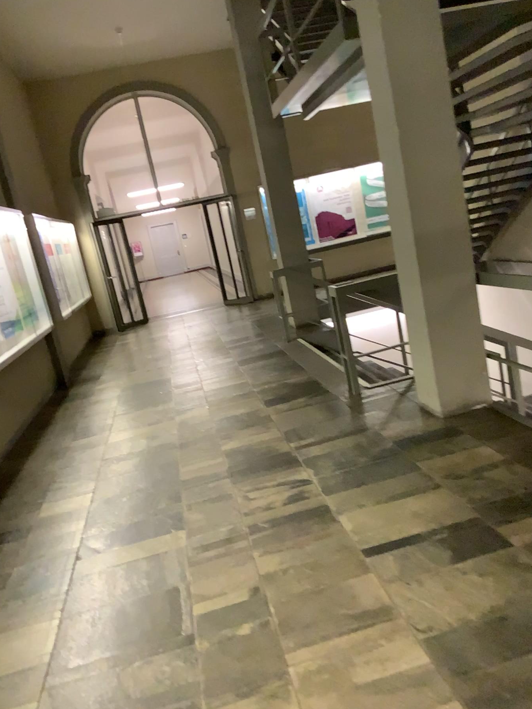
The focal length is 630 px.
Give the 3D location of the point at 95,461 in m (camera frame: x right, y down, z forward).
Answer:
(-1.27, 0.79, 4.67)

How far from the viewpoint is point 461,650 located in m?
2.05

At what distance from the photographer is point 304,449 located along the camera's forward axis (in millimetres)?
4133

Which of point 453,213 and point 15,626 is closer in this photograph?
point 15,626

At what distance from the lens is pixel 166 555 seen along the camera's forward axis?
10.3ft

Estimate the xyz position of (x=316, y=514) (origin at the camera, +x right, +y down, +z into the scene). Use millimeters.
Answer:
(262, 819, 3212)

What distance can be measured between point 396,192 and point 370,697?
293 cm

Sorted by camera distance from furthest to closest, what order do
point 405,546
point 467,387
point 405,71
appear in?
point 467,387 > point 405,71 > point 405,546

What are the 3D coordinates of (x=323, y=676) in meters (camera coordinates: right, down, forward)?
(0.19, 1.06, 2.07)

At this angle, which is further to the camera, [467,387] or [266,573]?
[467,387]

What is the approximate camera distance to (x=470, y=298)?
4.07 metres

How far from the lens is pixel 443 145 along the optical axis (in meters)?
3.76

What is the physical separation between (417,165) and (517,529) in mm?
2241

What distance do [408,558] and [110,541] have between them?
1634mm

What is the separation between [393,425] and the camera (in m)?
4.18

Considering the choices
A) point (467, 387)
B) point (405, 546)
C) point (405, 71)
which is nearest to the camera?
point (405, 546)

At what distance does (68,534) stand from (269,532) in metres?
1.25

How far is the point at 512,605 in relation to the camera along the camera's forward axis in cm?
222

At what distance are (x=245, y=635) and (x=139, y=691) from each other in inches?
16.6

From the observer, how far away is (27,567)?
10.9 feet

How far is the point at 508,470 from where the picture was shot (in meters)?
3.25

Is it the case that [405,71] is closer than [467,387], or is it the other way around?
[405,71]

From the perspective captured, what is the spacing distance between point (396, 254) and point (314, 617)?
2.44m
